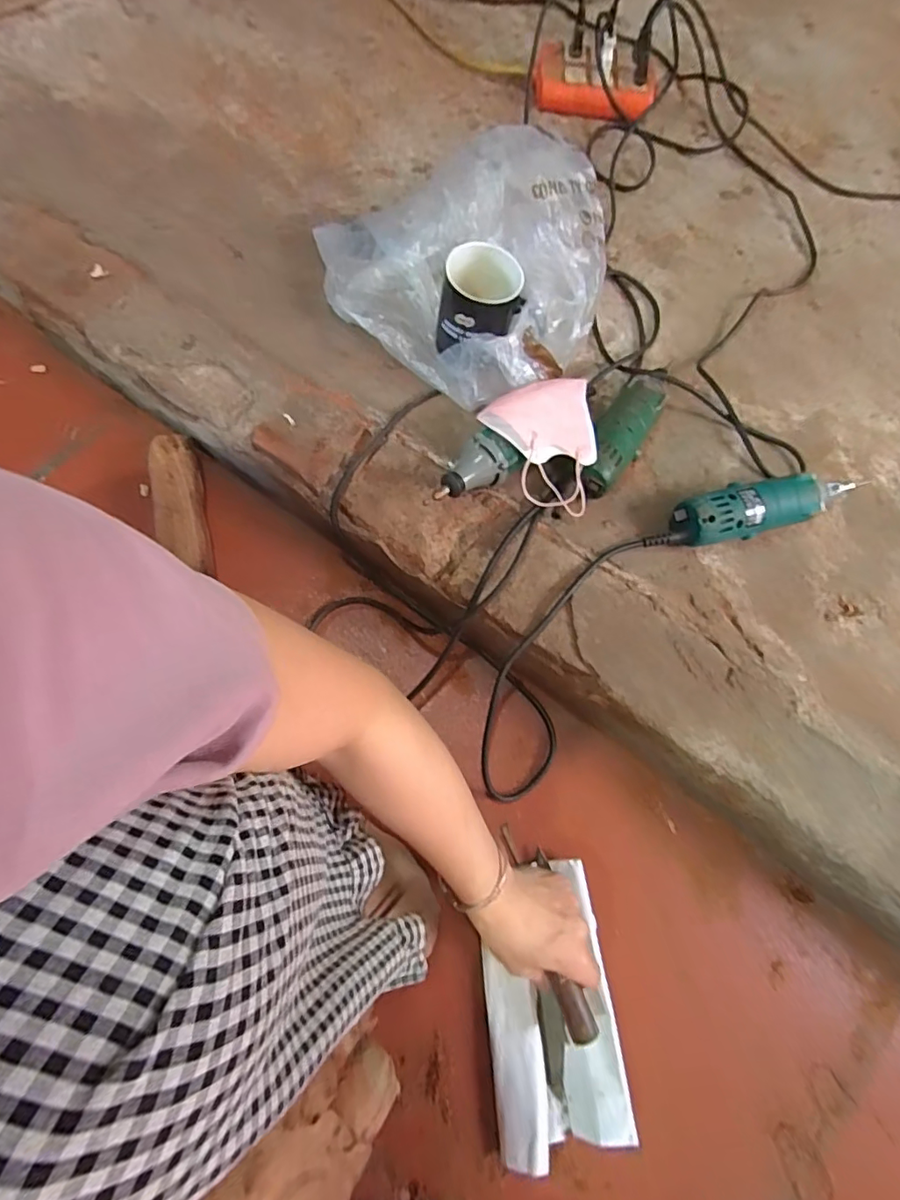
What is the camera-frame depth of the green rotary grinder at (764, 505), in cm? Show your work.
Edge pixels: (674, 541), (858, 484)
True size parallel to the image plane ≈ 20.2 cm
Size in the image = √((858 − 674)² + (541 − 484)²) = 193 px
Focal length ≈ 530 px
Distance from the camera = focal length × true size / size in the image = 530 × 20.2 / 193 = 55.5 cm
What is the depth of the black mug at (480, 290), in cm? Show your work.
Edge pixels: (476, 240), (476, 337)
True size parallel to the image plane ≈ 10.4 cm
Size in the image = 337 − 240 = 97 px
Distance from the camera = focal length × true size / size in the image = 530 × 10.4 / 97 = 56.8 cm
